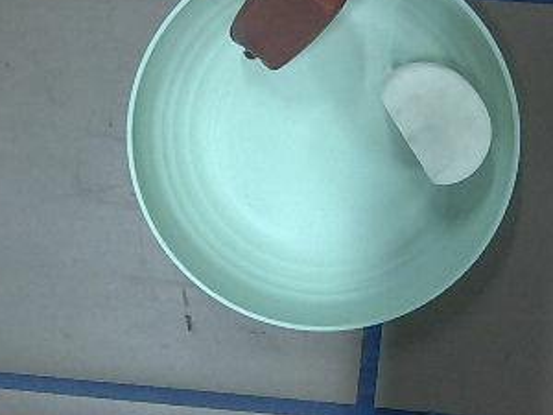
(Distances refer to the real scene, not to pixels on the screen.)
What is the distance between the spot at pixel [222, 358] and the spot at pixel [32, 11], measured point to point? ~21.7 centimetres
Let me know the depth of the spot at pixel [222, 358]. ~49.0 centimetres
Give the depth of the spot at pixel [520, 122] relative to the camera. ~44.8 centimetres
